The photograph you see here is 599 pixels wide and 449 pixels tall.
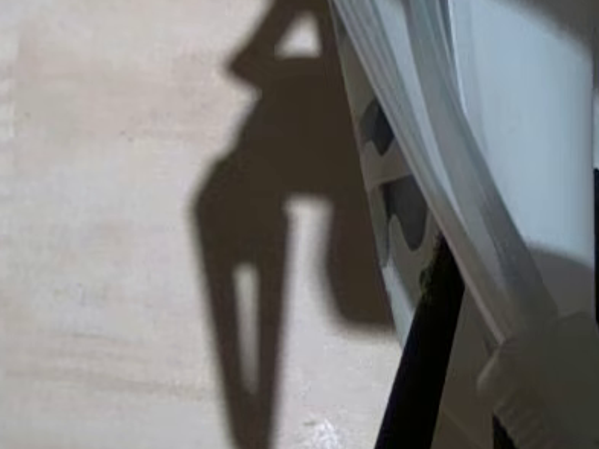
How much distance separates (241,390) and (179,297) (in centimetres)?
2.8

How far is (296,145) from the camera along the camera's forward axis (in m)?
0.258

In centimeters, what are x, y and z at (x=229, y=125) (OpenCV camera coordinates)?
(-1.7, -2.6, 26.1)

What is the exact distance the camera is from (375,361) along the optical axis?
0.795 ft

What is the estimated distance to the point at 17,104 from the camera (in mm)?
268

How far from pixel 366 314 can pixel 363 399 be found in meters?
0.021

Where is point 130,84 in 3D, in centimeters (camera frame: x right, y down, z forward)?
(-4.3, -3.6, 26.7)

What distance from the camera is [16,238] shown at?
25.9cm

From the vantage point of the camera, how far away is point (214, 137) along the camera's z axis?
0.261m

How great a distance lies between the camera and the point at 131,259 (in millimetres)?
254

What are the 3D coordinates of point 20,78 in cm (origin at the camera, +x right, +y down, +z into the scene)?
(-7.1, -3.8, 27.0)

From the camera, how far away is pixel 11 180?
26.3cm

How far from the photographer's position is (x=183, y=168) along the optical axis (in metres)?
0.259

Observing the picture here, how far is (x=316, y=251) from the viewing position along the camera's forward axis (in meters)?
0.250
